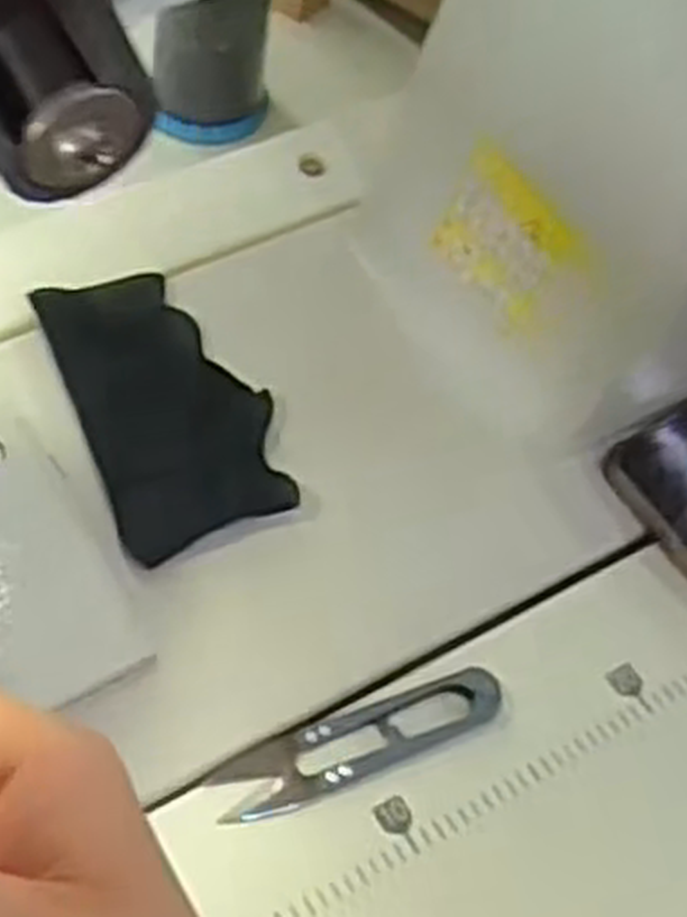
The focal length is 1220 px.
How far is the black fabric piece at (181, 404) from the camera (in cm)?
45.0
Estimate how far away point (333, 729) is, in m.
0.40
